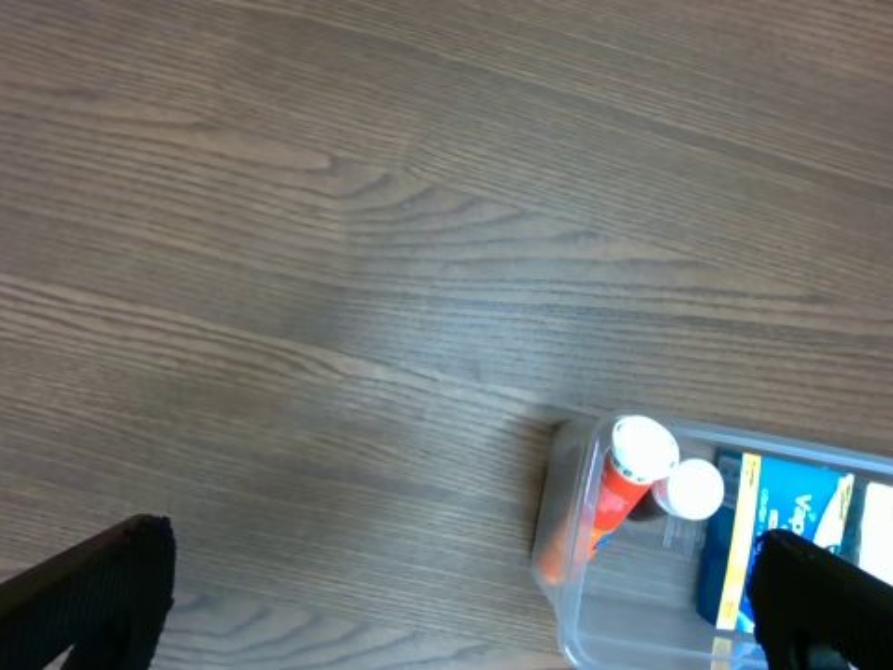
Q: How far would the fingers have to move in a straight line to touch the white cap at (687,494), in cm?
A: 23.2 cm
Q: How far would the fingers have to move in a straight line to touch the container at (620,596), in cm?
A: 35.6 cm
